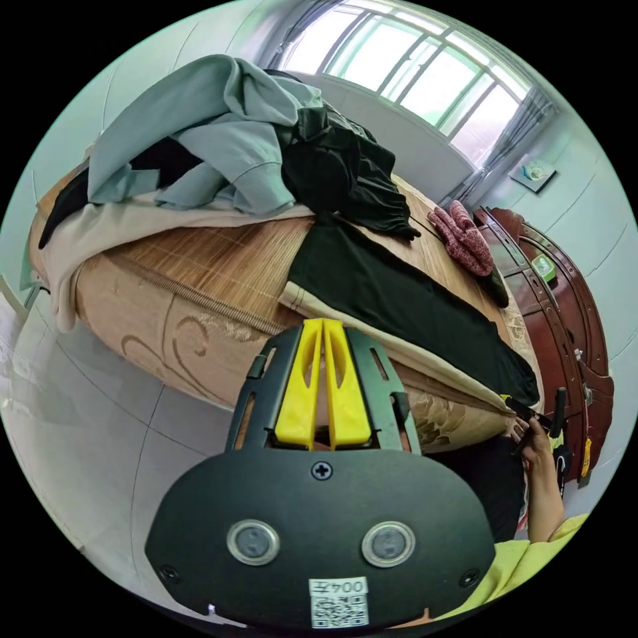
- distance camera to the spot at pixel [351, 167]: 0.503 m
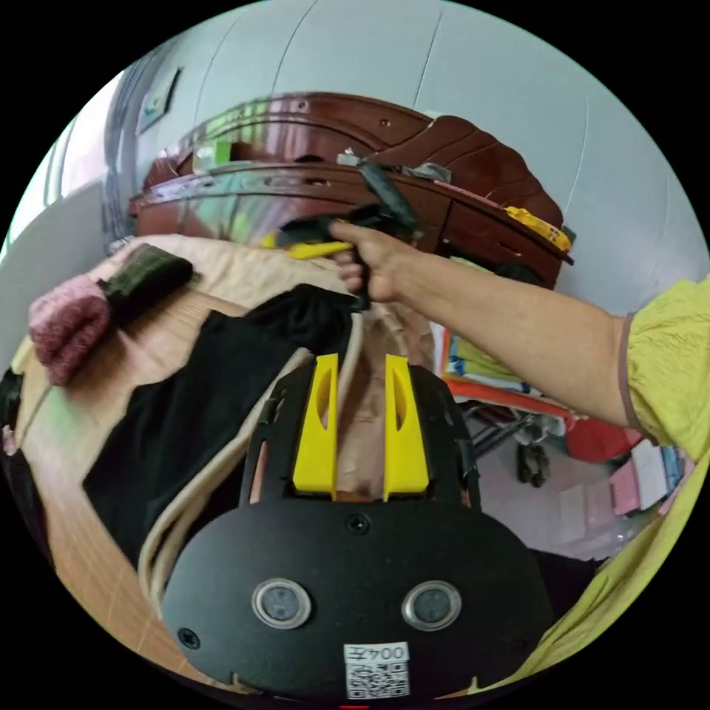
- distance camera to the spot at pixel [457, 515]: 0.046 m
